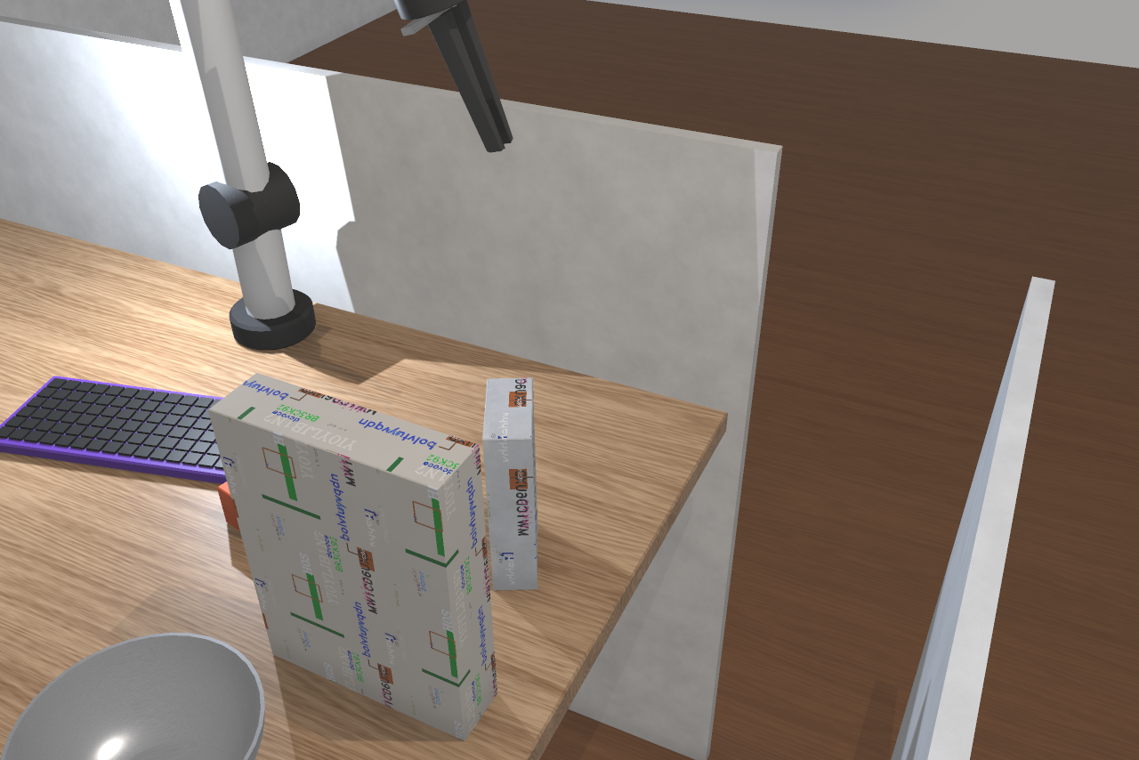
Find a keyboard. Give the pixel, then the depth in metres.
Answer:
(117,429), 1.132 metres

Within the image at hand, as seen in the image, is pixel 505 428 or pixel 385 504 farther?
pixel 505 428

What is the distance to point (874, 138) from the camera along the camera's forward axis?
375.3 centimetres

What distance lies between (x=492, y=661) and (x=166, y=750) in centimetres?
26.7

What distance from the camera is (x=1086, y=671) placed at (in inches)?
70.06

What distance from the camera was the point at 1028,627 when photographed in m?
1.86

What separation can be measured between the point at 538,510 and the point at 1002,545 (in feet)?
1.62

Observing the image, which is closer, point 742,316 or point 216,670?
point 216,670

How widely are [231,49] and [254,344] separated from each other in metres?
0.36

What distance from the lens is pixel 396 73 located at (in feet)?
14.37

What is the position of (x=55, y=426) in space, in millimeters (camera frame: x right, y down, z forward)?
(-572, 52, 1135)

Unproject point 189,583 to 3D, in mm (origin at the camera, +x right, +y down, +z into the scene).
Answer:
(-359, 192, 963)

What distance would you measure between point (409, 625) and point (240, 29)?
3.98 metres

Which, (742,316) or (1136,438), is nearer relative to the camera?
(742,316)

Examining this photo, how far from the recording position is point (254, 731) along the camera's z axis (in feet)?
2.57

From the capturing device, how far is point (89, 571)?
3.204 ft

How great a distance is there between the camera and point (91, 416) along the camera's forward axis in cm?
115.0

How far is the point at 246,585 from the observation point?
3.153 feet
